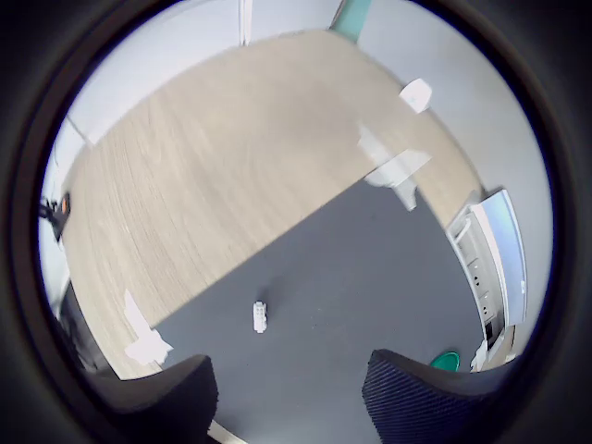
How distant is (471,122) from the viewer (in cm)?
23.5

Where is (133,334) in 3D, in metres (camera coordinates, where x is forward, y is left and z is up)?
(0.225, 0.209, -0.133)

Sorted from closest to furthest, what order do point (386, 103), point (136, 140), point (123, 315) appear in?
point (123, 315), point (136, 140), point (386, 103)

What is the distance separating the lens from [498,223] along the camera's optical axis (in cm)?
26.5

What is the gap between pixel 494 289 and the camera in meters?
0.293

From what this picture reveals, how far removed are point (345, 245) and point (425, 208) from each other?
0.382ft

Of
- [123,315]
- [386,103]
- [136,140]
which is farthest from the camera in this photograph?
[386,103]

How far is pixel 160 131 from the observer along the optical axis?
27.5 cm

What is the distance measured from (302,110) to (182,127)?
0.513ft

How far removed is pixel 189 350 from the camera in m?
0.232

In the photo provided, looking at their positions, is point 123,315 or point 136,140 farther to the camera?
point 136,140

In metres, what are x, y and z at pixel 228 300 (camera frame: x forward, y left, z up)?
(0.247, 0.069, -0.071)

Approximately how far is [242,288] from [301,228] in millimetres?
84

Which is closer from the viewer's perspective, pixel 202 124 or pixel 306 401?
pixel 306 401

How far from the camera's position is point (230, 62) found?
1.002 feet

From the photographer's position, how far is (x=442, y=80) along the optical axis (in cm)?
22.6

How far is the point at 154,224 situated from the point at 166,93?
0.213 metres

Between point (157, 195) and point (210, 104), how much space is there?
0.137 m

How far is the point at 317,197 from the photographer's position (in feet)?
0.898

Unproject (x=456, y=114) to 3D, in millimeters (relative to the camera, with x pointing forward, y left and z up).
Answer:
(254, -226, 165)

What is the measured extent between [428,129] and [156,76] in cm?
44.1

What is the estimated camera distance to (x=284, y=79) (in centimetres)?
30.3

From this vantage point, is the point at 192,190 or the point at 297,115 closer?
the point at 192,190
